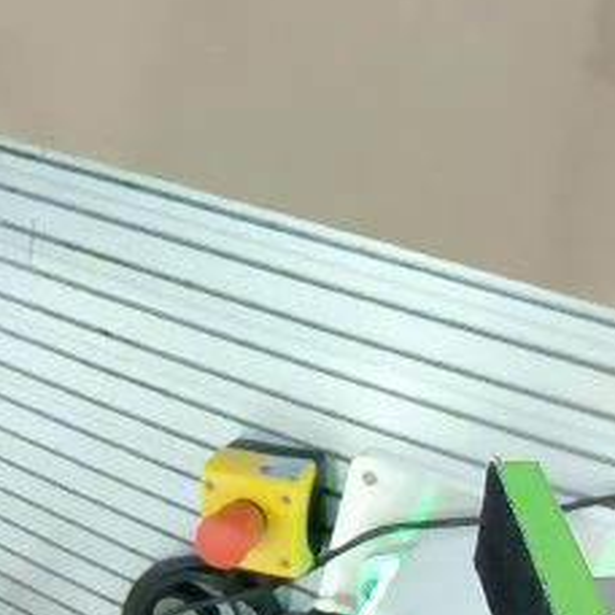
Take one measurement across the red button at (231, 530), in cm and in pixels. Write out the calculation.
Real size: about 4.8 cm
Opposite edges: (203, 559), (255, 508)
Apparent size = sqrt((255 - 203)^2 + (559 - 508)^2) = 73 px
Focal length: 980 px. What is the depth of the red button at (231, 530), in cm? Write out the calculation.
Distance from the camera = focal length * real size / apparent size = 980 * 4.8 / 73 = 64.4 cm
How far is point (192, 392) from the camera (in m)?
0.722
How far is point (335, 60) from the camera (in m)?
0.483
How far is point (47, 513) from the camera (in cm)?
81.7
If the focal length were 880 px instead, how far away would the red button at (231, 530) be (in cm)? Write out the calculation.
Distance from the camera = focal length * real size / apparent size = 880 * 4.8 / 73 = 57.9 cm
